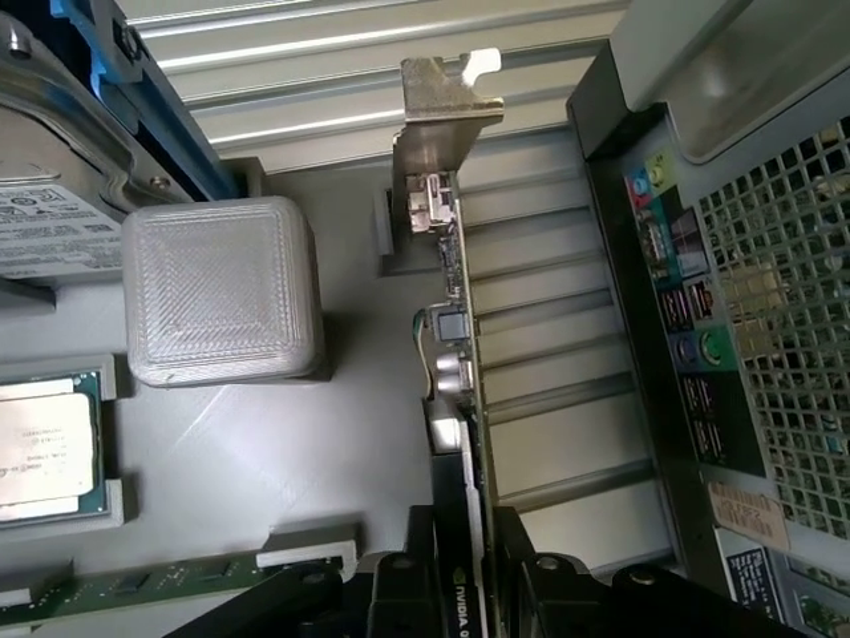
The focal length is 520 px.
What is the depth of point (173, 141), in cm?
12.2
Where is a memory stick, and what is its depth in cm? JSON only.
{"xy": [173, 578], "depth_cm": 19.1}
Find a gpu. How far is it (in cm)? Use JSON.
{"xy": [457, 346], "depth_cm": 13.7}
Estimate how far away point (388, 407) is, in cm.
21.7
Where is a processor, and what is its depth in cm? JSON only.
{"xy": [41, 444], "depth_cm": 18.9}
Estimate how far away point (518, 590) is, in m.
0.107
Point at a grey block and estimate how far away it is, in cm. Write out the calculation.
Location: (219, 286)
Opposite edges: (125, 299), (317, 284)
Size in the image = √((317 − 125)² + (299 − 284)²) = 193 px
Real size ≈ 2.9 cm
Depth = focal length × real size ÷ size in the image = 520 × 2.9 ÷ 193 = 7.8 cm
